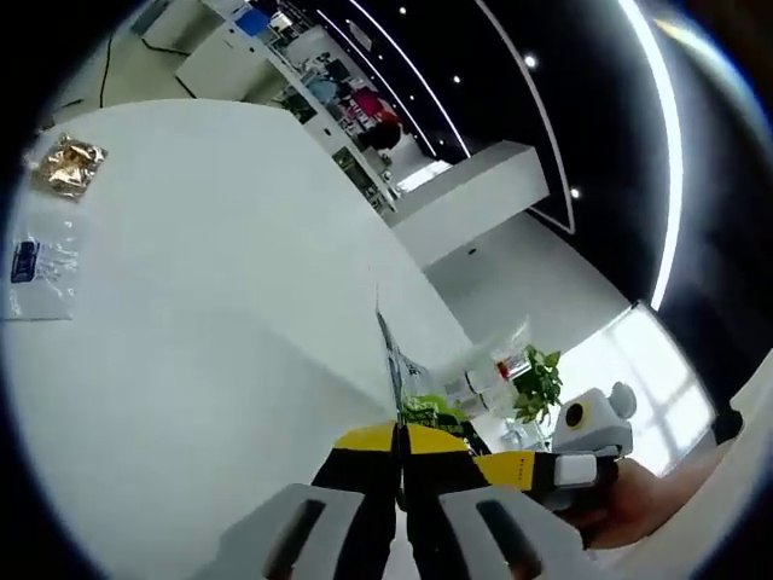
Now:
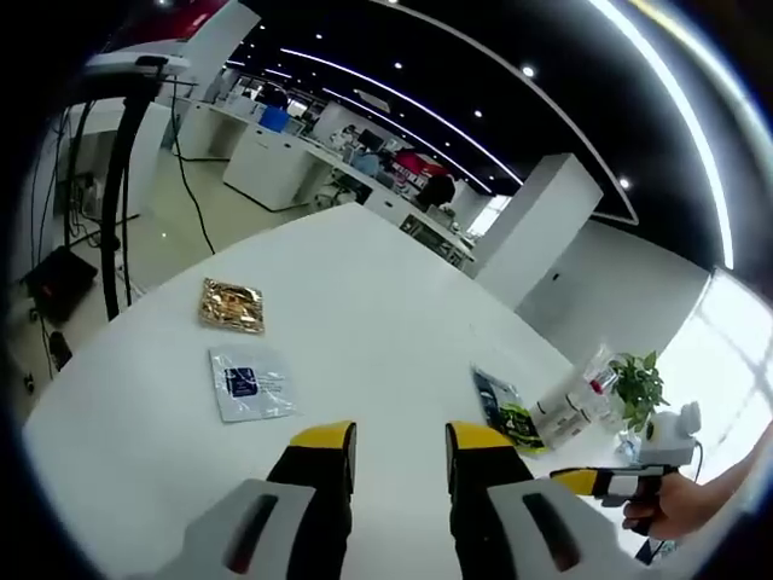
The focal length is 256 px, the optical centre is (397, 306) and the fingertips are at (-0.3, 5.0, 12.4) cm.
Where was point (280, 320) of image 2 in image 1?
[114, 189]
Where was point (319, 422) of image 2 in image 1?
[96, 338]
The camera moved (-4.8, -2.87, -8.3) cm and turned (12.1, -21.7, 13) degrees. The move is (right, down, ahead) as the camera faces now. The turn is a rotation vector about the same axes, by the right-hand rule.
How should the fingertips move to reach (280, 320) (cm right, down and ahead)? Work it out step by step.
Same point in image 1: (114, 189)
Lens distortion: too large to triangulate
Depth ≈ 22.9 cm
Right of the camera ≈ -11.3 cm
Down from the camera ≈ 1.4 cm
Offset = (right, down, depth) - fingertips = (-11.3, 1.4, 22.9) - (-0.3, 5.0, 12.4) = (-11.0, -3.6, 10.5) cm
Between the fingers? no
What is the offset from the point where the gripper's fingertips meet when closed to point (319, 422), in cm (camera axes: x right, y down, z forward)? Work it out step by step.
Same point in image 1: (96, 338)
Lens distortion: too large to triangulate
Depth ≈ 17.1 cm
Right of the camera ≈ -5.9 cm
Down from the camera ≈ 8.6 cm
Offset = (right, down, depth) - fingertips = (-5.9, 8.6, 17.1) - (-0.3, 5.0, 12.4) = (-5.6, 3.6, 4.7) cm
Between the fingers? no
